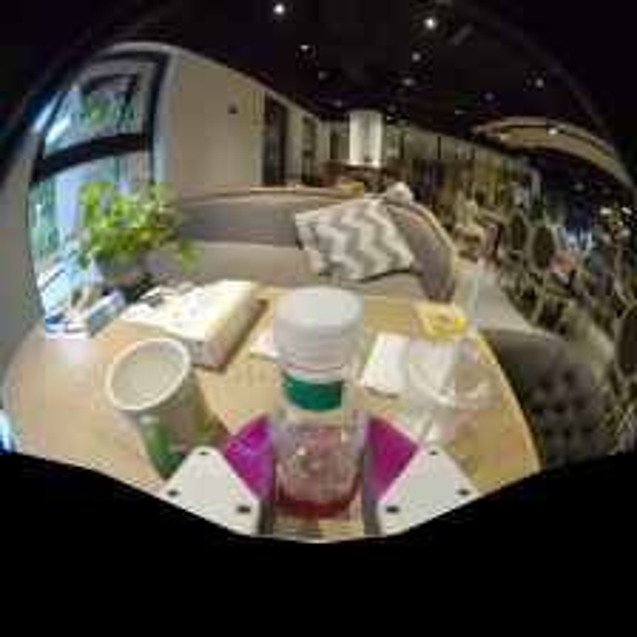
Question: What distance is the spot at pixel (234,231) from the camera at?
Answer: About 1.34 m

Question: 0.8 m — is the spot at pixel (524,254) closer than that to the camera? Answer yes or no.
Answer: No

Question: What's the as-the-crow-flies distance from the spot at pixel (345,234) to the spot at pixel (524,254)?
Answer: About 2.15 m

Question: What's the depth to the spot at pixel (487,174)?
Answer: About 4.18 m

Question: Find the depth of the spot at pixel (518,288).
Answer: About 2.20 m

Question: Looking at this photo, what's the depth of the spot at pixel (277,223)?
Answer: About 1.30 m

